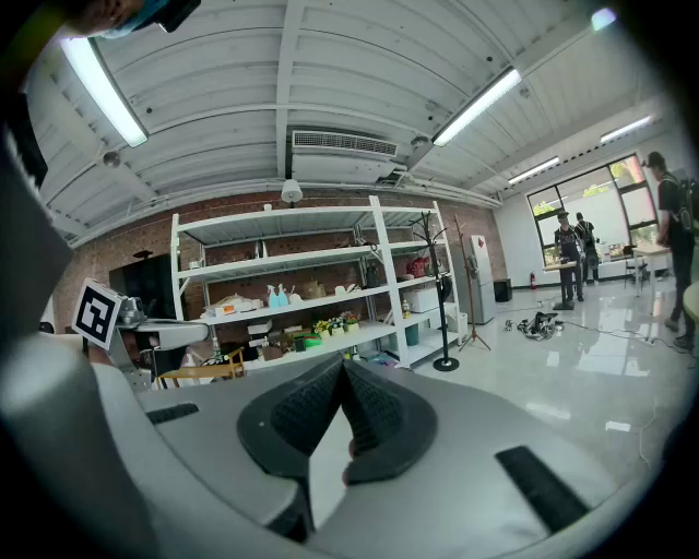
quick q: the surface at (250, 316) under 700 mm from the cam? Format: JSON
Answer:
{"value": false}
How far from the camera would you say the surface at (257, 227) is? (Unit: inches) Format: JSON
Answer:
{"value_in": 61}
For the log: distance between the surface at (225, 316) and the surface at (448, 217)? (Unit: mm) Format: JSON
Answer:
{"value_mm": 3976}
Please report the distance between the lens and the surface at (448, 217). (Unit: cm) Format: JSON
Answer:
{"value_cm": 303}
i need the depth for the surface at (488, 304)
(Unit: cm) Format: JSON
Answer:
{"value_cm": 233}
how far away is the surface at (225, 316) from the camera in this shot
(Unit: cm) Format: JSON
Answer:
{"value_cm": 115}
